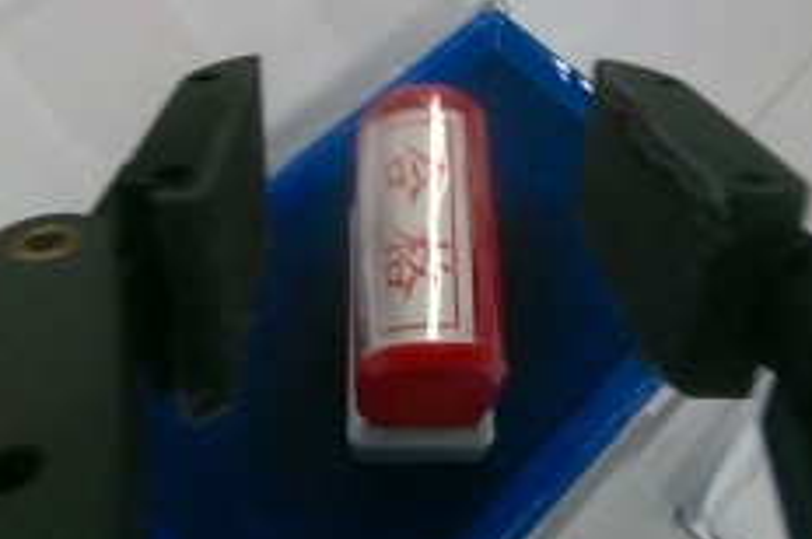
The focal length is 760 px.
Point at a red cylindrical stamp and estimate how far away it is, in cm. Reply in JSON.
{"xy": [428, 299], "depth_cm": 10.7}
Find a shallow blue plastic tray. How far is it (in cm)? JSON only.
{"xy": [295, 530], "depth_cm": 12.9}
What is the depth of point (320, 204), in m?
0.159
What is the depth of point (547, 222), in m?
0.157
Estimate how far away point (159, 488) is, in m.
0.133
